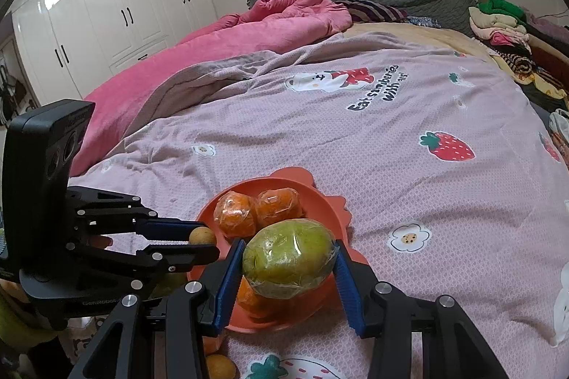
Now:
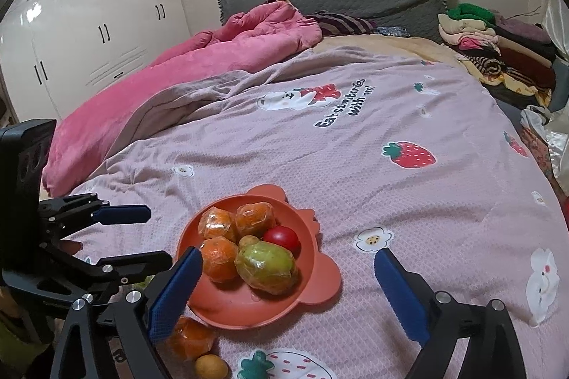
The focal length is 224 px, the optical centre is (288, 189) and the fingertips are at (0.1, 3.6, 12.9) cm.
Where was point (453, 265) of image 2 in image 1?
[491, 274]
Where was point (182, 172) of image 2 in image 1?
[202, 151]
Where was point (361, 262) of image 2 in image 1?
[395, 263]
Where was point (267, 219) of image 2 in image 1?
[293, 207]
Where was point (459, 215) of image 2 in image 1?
[497, 218]
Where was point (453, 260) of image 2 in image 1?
[491, 267]
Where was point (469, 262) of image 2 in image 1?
[506, 271]
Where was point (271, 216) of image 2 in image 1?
[297, 204]
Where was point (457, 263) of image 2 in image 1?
[494, 271]
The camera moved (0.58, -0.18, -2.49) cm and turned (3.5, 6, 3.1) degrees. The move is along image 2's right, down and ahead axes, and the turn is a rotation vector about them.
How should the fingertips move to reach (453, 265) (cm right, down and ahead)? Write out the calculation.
In image 1: (491, 274)
Lens distortion: too large to triangulate
Depth by eye ≈ 14.9 cm
Right of the camera ≈ 14.7 cm
Down from the camera ≈ 6.8 cm
From the fingertips = (right, down, depth) - fingertips = (14.7, 6.8, 14.9) - (0.1, 3.6, 12.9) = (14.6, 3.2, 2.0) cm
Between the fingers? no
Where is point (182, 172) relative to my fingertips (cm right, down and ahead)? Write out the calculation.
In image 1: (202, 151)
Lens distortion: small
Without the rotation = (202, 151) rotated by (-3.5, -6, -3.1) degrees = (173, 169)
Shift in x = 173 - 182 = -9 px, too small to triangulate
Depth by eye ≈ 29.7 cm
Right of the camera ≈ -15.3 cm
Down from the camera ≈ -2.4 cm
From the fingertips = (right, down, depth) - fingertips = (-15.3, -2.4, 29.7) - (0.1, 3.6, 12.9) = (-15.4, -6.0, 16.8) cm
Between the fingers? no
